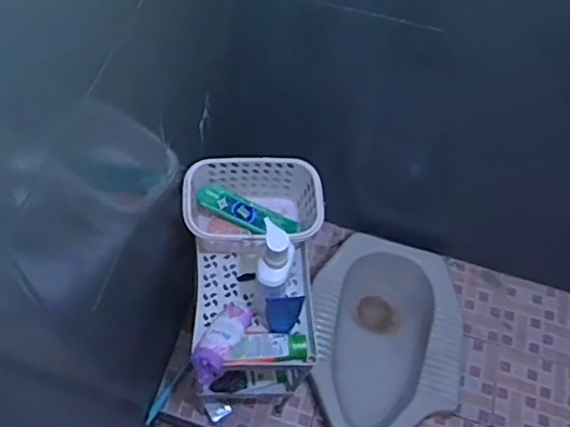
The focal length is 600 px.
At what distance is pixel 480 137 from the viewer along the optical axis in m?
1.696

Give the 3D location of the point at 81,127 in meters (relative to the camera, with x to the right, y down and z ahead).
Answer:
(-0.381, -0.162, 1.090)

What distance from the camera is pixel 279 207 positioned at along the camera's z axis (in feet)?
3.708

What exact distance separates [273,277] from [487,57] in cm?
92.5

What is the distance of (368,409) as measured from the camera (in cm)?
146.7

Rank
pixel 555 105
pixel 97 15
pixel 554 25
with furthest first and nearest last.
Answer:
pixel 555 105 > pixel 554 25 > pixel 97 15

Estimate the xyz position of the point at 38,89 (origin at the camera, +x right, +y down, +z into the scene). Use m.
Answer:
(-0.441, -0.222, 1.030)

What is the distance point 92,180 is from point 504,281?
1147 mm

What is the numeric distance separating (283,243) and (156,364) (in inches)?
28.11

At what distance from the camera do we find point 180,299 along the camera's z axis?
1378 millimetres

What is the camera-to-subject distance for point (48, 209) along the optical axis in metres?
1.009

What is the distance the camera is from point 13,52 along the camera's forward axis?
0.990 meters

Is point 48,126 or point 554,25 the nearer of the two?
point 48,126

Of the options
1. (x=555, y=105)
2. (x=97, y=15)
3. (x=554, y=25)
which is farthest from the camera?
(x=555, y=105)

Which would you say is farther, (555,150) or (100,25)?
(555,150)

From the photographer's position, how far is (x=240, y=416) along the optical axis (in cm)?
147.6

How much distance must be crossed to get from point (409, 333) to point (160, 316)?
2.328 feet

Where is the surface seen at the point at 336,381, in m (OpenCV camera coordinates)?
(0.120, 0.401, 1.480)

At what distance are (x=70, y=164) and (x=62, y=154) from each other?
2.3 cm

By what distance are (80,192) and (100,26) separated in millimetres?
297

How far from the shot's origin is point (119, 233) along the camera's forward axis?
112.0 centimetres

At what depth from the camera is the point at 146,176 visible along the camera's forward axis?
1.173 meters

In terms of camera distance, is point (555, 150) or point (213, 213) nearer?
point (213, 213)
